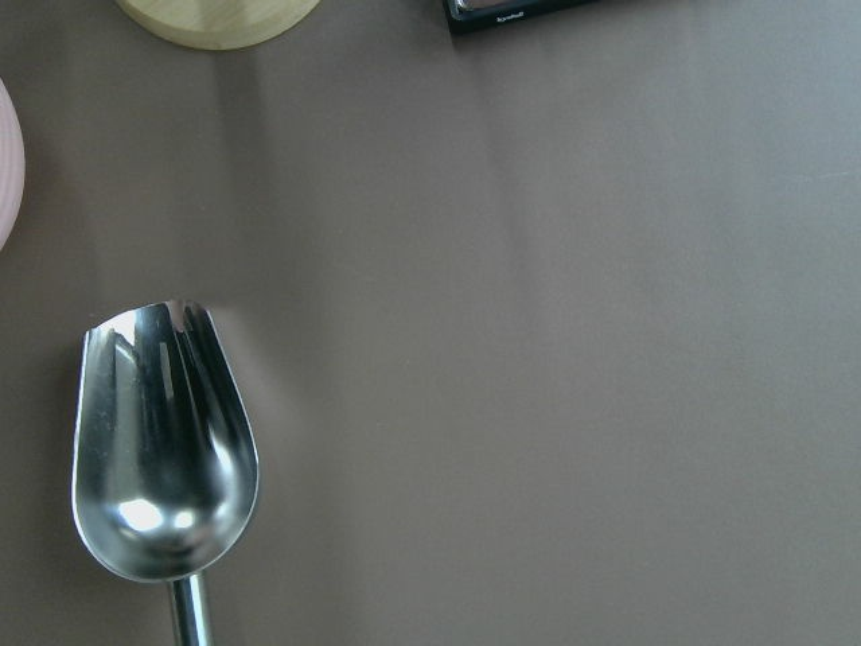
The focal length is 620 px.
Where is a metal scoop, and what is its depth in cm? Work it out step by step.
Pixel: (163, 459)
Edges: (158, 581), (177, 304)
Size in the image = √((177 - 158)² + (581 - 304)²) = 278 px
Actual size ≈ 14.5 cm
Distance = focal length × actual size / size in the image = 620 × 14.5 / 278 = 32.3 cm
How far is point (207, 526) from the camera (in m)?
0.325
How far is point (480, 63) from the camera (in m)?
0.362
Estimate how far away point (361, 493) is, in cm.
35.5
